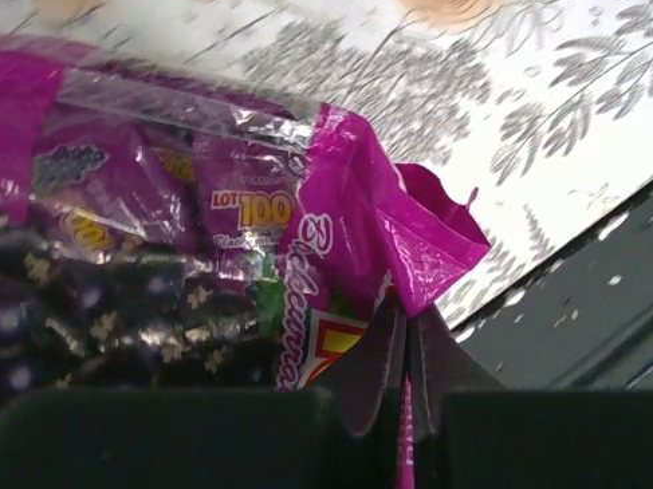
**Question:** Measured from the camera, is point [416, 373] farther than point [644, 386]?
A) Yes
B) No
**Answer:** B)

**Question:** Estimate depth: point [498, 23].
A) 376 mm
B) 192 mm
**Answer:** B)

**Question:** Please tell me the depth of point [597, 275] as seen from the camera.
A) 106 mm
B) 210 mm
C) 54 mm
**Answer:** B)

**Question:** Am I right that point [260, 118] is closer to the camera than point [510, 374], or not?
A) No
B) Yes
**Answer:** B)

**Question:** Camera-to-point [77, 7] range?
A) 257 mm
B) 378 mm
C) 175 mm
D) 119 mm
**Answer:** C)

